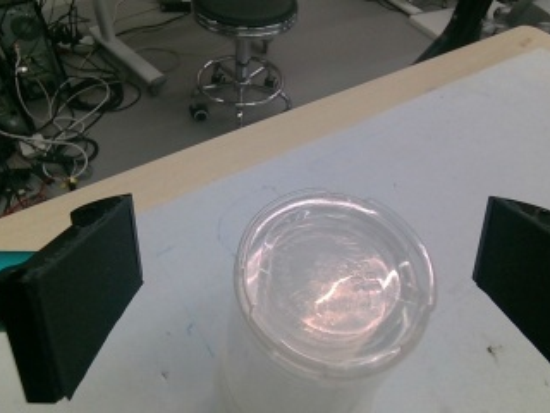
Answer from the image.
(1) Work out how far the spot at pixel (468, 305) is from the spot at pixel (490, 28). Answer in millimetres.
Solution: Estimated: 2014 millimetres.
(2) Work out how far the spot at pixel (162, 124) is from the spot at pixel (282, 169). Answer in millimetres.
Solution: Estimated: 1111 millimetres.
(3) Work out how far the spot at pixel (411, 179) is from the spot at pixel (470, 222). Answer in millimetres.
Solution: Estimated: 68 millimetres.
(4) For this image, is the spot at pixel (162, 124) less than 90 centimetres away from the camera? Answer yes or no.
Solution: No
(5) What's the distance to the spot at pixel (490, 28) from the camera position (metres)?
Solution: Depth: 1.820 metres.
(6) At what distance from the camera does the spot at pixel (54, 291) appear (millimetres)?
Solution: Approximately 63 millimetres.
